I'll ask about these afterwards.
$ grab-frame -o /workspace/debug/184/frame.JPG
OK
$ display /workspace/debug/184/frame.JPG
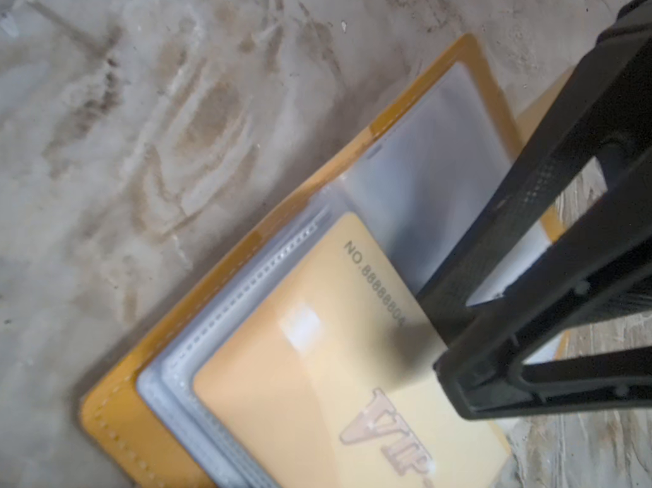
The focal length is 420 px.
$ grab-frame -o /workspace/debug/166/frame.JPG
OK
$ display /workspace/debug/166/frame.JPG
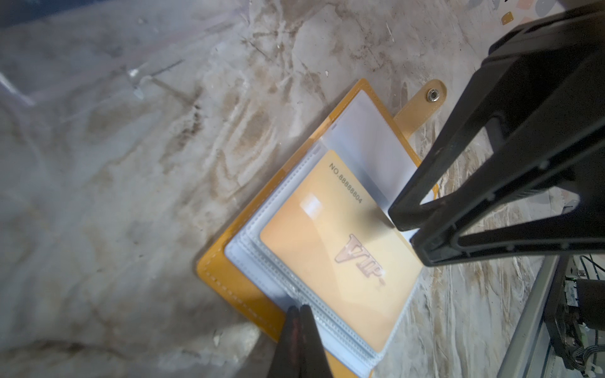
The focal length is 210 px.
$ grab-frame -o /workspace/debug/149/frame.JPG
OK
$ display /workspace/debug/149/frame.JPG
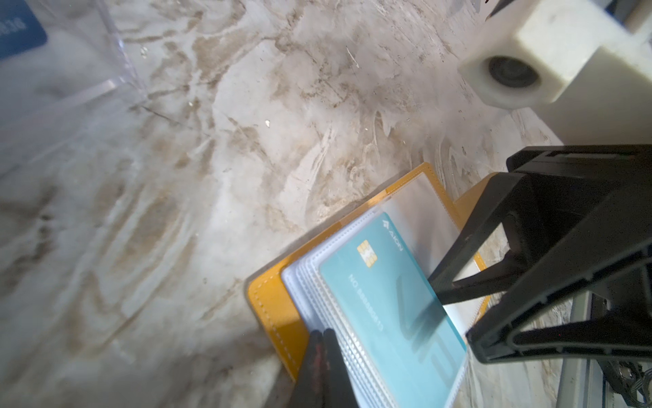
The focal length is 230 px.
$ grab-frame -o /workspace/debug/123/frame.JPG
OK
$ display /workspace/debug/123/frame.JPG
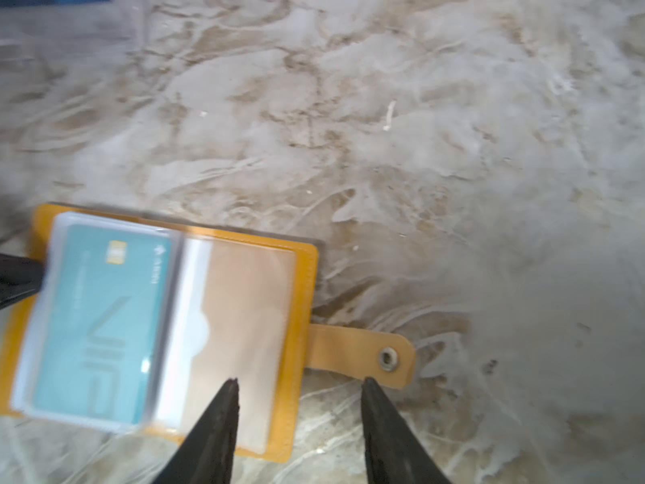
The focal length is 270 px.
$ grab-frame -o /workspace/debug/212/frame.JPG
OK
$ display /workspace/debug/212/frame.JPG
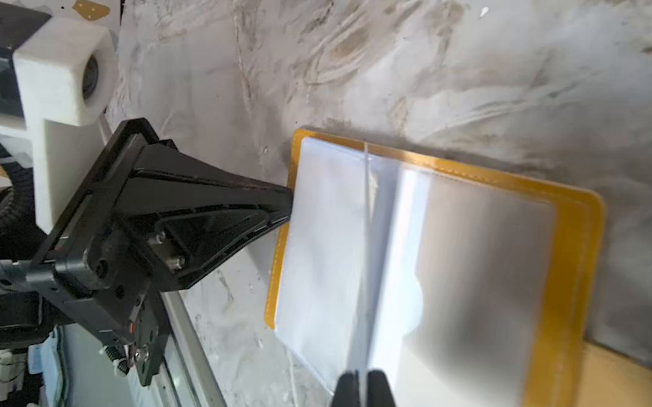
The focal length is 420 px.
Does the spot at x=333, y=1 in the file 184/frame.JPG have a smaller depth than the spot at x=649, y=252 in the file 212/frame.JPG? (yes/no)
no

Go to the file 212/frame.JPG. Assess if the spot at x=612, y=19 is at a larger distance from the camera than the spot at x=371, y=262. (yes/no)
no

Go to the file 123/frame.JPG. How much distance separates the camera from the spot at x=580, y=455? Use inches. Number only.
6.3

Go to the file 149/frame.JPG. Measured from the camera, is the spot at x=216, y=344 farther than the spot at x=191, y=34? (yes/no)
no

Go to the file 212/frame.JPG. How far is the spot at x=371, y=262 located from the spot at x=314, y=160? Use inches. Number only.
2.3

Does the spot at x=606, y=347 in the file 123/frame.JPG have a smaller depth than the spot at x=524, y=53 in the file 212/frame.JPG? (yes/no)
no

